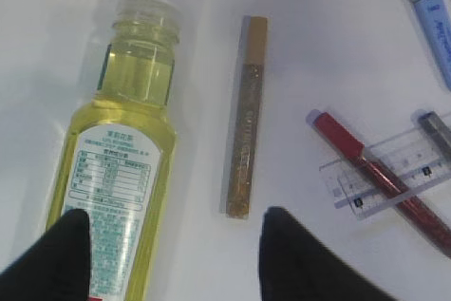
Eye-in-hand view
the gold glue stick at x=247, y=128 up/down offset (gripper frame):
down: 40 millimetres
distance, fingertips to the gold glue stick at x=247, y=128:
184 millimetres
